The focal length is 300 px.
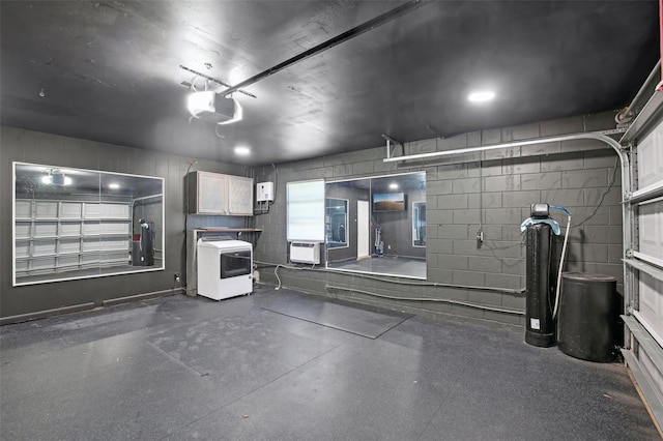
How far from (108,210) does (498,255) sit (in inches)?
239

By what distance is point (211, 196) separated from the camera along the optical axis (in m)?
5.94

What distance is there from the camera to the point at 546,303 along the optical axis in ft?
10.9

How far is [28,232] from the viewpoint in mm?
4238

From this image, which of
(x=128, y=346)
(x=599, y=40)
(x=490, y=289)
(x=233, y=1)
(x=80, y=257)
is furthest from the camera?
(x=80, y=257)

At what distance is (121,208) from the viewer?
513 cm

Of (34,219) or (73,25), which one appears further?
(34,219)

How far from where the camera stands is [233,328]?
3891 millimetres

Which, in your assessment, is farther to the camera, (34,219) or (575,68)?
(34,219)

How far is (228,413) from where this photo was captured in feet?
7.06

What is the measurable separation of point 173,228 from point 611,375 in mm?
6482

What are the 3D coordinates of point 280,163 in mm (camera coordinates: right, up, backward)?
(-1118, 1254, -6516)

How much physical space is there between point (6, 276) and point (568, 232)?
280 inches

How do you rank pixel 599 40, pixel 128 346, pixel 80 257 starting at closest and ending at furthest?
pixel 599 40 → pixel 128 346 → pixel 80 257

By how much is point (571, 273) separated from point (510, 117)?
6.23 feet

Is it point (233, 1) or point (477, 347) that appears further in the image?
point (477, 347)

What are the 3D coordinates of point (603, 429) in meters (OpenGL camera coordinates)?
(1.81, -1.39, -1.99)

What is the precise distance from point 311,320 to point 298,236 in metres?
2.31

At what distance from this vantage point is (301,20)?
1.90m

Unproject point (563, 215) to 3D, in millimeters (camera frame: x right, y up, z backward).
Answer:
(2772, 56, -3576)

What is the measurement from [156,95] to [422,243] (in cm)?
402

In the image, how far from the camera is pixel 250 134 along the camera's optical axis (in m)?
4.38

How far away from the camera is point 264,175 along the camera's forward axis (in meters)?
6.86
